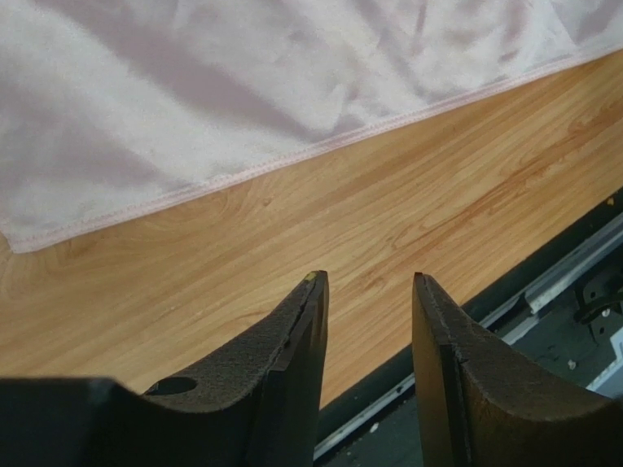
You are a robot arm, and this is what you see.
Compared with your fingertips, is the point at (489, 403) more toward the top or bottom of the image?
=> bottom
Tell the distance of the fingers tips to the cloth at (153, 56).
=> 19.2 centimetres
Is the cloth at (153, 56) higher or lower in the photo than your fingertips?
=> higher
